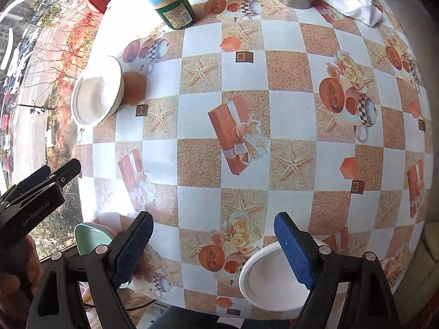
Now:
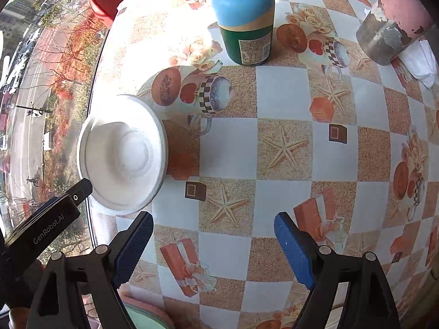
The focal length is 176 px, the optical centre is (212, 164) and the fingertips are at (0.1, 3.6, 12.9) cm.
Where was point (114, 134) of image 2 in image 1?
[97, 85]
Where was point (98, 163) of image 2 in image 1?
[85, 104]
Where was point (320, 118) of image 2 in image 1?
[228, 49]
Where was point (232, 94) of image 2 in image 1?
[168, 47]
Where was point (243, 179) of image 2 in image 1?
[170, 95]
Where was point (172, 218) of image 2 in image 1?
[127, 134]
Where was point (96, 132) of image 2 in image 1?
[85, 85]
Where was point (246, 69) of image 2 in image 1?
[179, 31]
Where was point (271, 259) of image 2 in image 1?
[194, 160]
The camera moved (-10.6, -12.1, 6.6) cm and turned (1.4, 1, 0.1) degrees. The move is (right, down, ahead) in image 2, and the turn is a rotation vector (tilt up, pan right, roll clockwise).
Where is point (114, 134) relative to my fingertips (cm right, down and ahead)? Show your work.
In image 1: (97, 85)
Lens distortion: too large to triangulate
Depth ~ 20.3 cm
Right of the camera ~ -13.0 cm
Down from the camera ~ -4.0 cm
From the fingertips = (right, down, depth) - fingertips = (-13.0, -4.0, 20.3) - (0.1, 3.6, 12.9) = (-13.1, -7.6, 7.4) cm
Between the fingers? no
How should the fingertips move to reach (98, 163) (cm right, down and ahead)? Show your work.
In image 1: (85, 104)
Lens distortion: too large to triangulate
Depth ~ 19.9 cm
Right of the camera ~ -15.2 cm
Down from the camera ~ -0.2 cm
From the fingertips = (right, down, depth) - fingertips = (-15.2, -0.2, 19.9) - (0.1, 3.6, 12.9) = (-15.3, -3.8, 7.0) cm
Between the fingers? no
